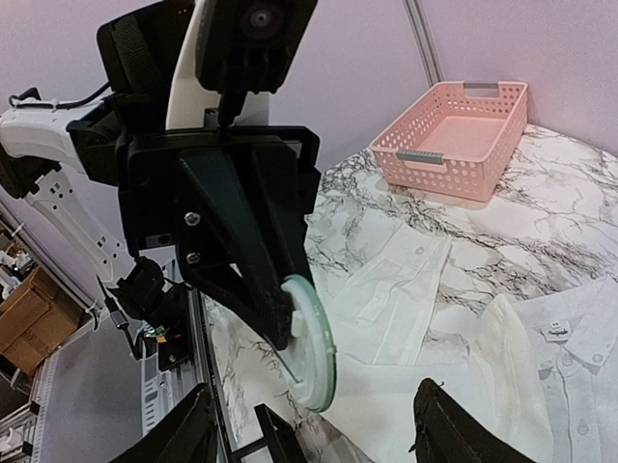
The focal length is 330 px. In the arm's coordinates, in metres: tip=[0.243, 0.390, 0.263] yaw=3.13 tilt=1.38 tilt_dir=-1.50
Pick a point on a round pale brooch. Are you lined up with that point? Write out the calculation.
Round pale brooch: pixel (311, 342)
Going straight down, the gripper lands at: (314, 399)
Offset right in the image ≈ 0.009 m
Offset up in the image ≈ 0.006 m
Image right, in the arm's axes = (cos(yaw), sin(yaw)) = (cos(3.13), sin(3.13)) = (-1.000, 0.012)
Image up, in the arm's axes = (-sin(yaw), cos(yaw)) = (-0.012, -1.000)
Move = offset right · image right + offset up · image up = 0.009 · (-1.000, 0.012) + 0.006 · (-0.012, -1.000) = (-0.009, -0.006) m
New position = tip + move = (0.243, 0.390) + (-0.009, -0.006) = (0.234, 0.384) m
Length of the move = √((-0.009)² + (-0.006)²) = 0.011 m
Lined up (within 0.02 m)? 0.011 < 0.02, so yes
